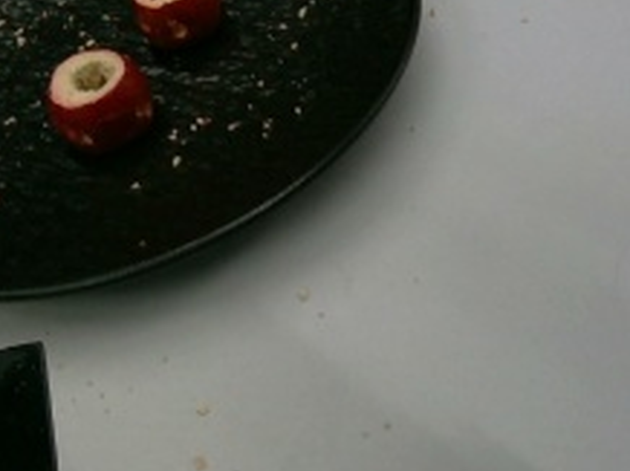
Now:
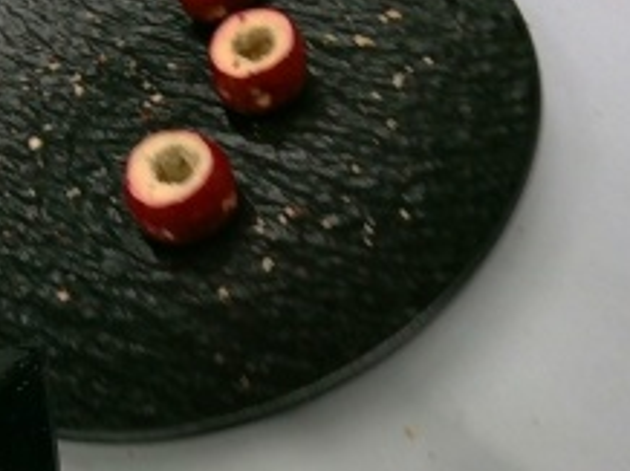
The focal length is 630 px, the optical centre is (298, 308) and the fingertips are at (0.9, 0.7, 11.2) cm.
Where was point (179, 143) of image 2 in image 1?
[98, 60]
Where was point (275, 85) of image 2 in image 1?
[190, 16]
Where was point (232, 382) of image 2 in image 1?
[131, 246]
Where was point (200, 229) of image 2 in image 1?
[118, 137]
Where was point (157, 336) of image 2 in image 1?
[72, 223]
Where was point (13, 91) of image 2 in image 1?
out of view
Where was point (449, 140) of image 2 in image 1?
[341, 51]
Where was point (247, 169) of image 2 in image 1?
[166, 92]
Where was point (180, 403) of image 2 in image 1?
[84, 265]
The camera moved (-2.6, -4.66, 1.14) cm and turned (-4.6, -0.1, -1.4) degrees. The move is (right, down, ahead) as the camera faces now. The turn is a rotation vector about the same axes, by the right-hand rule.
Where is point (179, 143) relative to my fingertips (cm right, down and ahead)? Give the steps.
Same point in image 1: (98, 60)
Lens distortion: small
Corrected for the turn = (98, 60) rotated by (4.6, 0.1, 1.4) degrees = (99, -5)
Shift in y = -5 - 143 = -148 px
Pixels from centre = -5 - 308 = -313 px
Depth = (focal length × move down - pixels from centre × move ahead) / shift = (630 × (-4.66) - (-313) × 1.14) / (-148) = (-2935.8 - (-356.82)) / (-148) = -2578.98 / (-148) = 17.4 cm
Right of the camera = (x - centre x) × depth / focal length = (179 - 298) × 17.4 / 630 = -3.3 cm
Down from the camera = (y - centre y) × depth / focal length = (143 - 308) × 17.4 / 630 = -4.6 cm
Offset = (right, down, depth) - fingertips = (-3.3, -4.6, 17.4) - (0.9, 0.7, 11.2) = (-4.2, -5.3, 6.2) cm
Would closing now pinch that exact spot? no
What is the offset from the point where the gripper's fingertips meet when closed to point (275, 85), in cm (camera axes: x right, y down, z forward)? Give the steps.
Same point in image 1: (190, 16)
Lens distortion: small
Corrected for the turn = (190, 16) rotated by (4.6, 0.1, 1.4) degrees = (195, -51)
Shift in y = -51 - 85 = -136 px
Pixels from centre = -51 - 308 = -359 px
Depth = (focal length × move down - pixels from centre × move ahead) / shift = (630 × (-4.66) - (-359) × 1.14) / (-136) = (-2935.8 - (-409.26)) / (-136) = -2526.54 / (-136) = 18.6 cm
Right of the camera = (x - centre x) × depth / focal length = (275 - 298) × 18.6 / 630 = -0.7 cm
Down from the camera = (y - centre y) × depth / focal length = (85 - 308) × 18.6 / 630 = -6.6 cm
Offset = (right, down, depth) - fingertips = (-0.7, -6.6, 18.6) - (0.9, 0.7, 11.2) = (-1.6, -7.3, 7.4) cm
Would closing now pinch that exact spot? no
